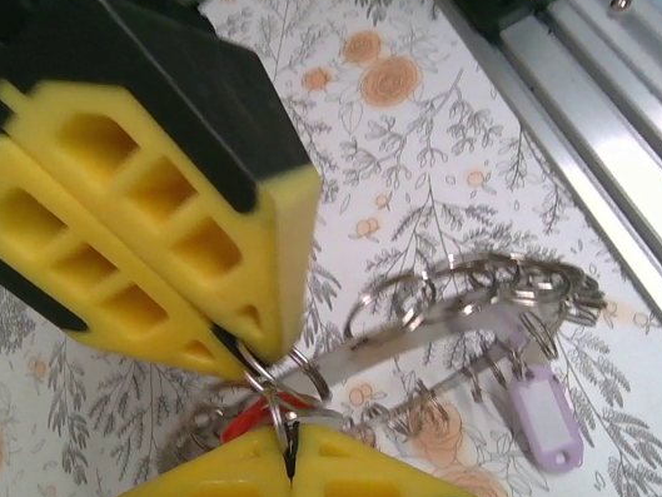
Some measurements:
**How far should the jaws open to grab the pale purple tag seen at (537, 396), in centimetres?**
2.2 cm

